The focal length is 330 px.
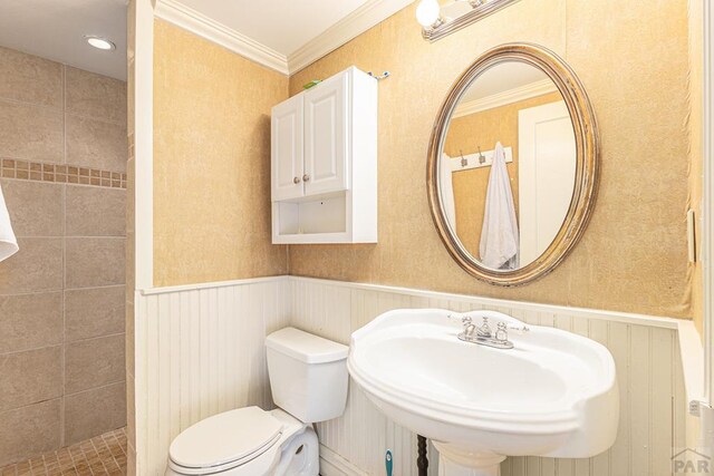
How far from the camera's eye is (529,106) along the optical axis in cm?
114

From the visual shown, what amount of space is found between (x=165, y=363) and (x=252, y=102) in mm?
1461

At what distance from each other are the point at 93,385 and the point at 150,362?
1080 millimetres

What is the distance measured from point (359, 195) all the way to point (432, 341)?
27.6 inches

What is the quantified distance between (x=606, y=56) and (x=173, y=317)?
1958 millimetres

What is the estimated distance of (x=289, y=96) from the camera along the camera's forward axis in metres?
2.12

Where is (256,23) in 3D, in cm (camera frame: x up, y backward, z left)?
(111, -173, 53)

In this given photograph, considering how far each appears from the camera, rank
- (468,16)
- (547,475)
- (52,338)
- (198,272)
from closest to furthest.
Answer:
(547,475) → (468,16) → (198,272) → (52,338)

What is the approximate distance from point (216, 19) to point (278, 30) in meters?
0.31

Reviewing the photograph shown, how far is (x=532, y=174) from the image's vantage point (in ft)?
3.69

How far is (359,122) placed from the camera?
1.51 meters

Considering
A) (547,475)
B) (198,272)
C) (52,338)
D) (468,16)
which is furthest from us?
(52,338)

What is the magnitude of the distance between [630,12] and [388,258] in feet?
3.75

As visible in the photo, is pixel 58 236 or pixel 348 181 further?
pixel 58 236

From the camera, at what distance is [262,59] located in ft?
6.42

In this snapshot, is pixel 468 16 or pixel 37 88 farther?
pixel 37 88

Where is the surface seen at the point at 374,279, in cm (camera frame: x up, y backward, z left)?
(-20, -161, -8)

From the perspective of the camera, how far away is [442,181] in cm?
135

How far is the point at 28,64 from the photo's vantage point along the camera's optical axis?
77.4 inches

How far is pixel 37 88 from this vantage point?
1988 millimetres

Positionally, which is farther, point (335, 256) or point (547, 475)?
point (335, 256)

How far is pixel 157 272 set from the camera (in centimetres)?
156

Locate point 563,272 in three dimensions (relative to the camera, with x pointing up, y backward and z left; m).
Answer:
(-0.11, -1.07, -0.66)
